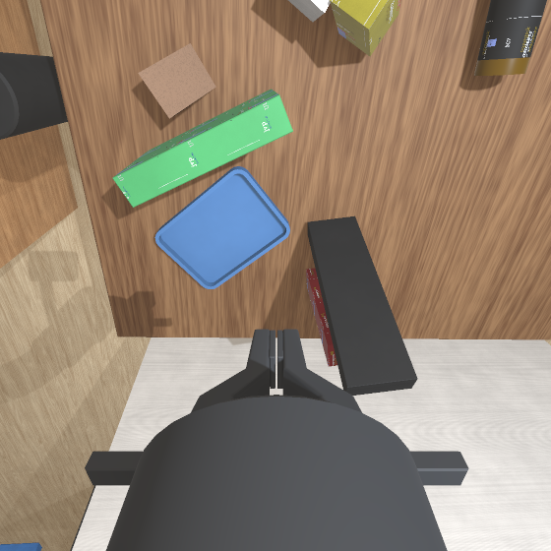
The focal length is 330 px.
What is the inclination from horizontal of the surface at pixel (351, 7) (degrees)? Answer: 24
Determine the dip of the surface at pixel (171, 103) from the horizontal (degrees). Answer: 42
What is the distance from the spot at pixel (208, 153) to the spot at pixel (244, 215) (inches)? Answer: 6.7
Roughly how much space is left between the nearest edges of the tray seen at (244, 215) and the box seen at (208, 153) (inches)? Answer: 1.2
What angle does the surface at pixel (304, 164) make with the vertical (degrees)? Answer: 90
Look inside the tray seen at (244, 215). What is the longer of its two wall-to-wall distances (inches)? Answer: 6.1
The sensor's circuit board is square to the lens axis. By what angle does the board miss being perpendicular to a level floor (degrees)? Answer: 59
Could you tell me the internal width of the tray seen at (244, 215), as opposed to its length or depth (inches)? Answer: 4.3
